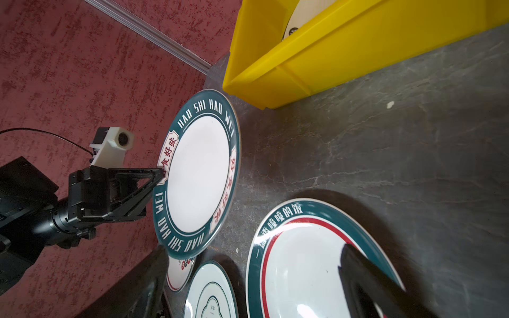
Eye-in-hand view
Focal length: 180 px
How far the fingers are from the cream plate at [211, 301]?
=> 29.7 cm
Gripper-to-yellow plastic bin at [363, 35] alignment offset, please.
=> 9.7 cm to the right and 10.6 cm up
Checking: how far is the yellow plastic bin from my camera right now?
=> 15.7 cm
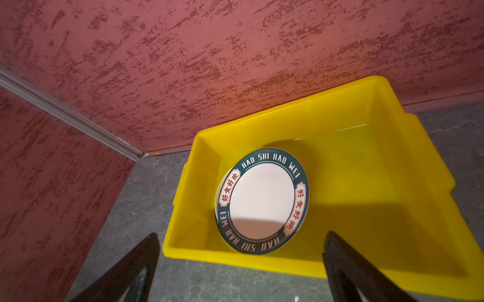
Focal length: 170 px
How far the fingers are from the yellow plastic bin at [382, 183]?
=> 27.3 cm
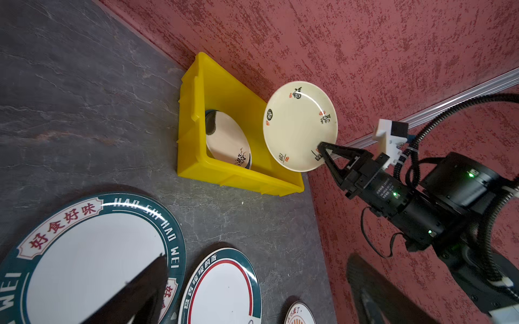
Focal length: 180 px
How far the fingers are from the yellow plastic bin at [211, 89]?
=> 43.9 cm
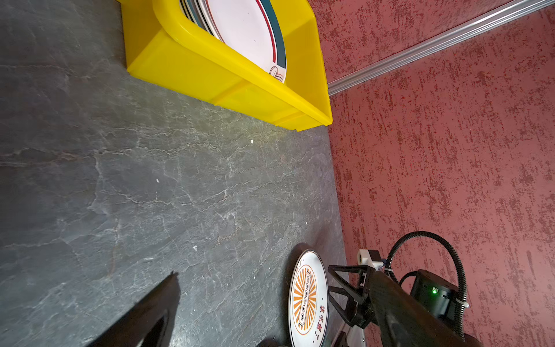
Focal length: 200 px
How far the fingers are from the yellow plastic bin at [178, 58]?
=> 18.1 cm
